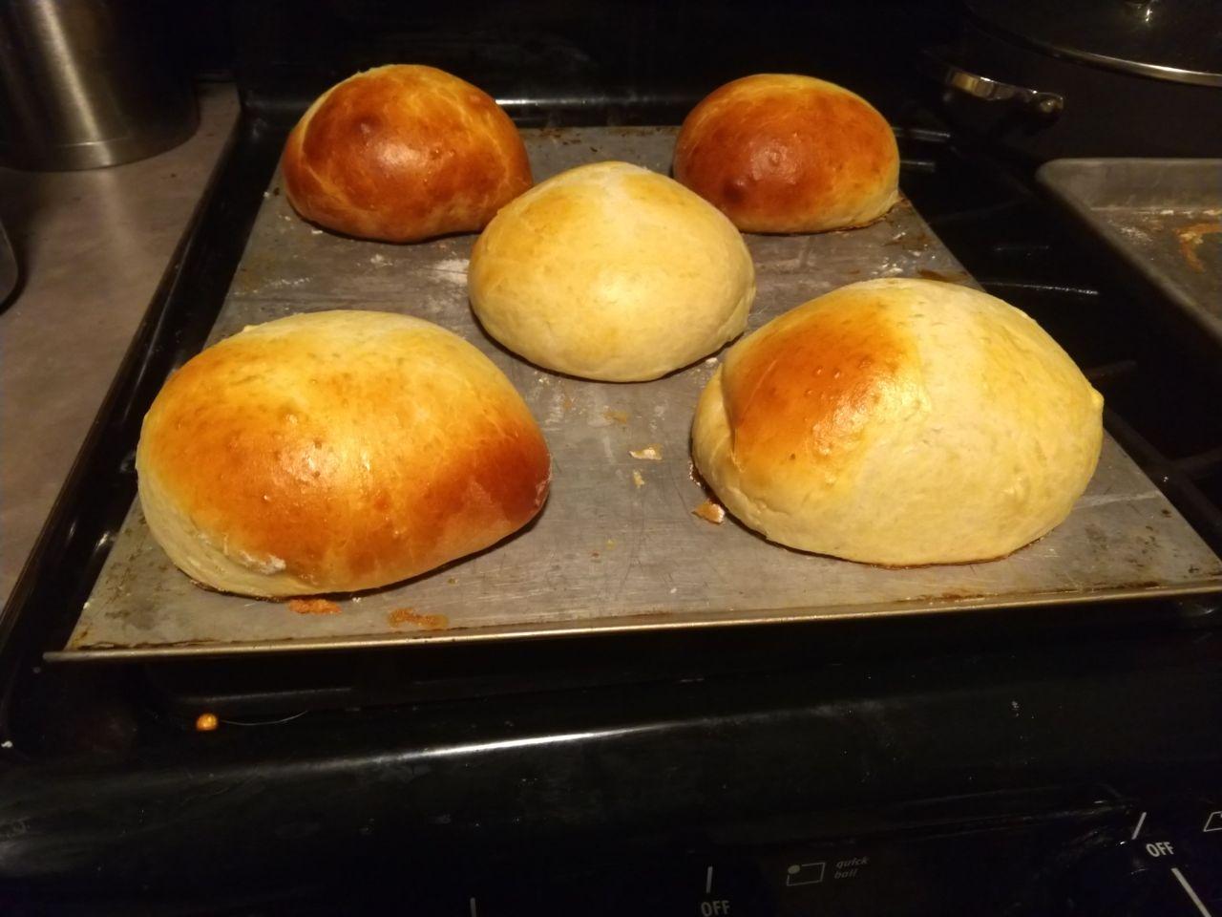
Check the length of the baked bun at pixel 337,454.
Probably 130 millimeters.

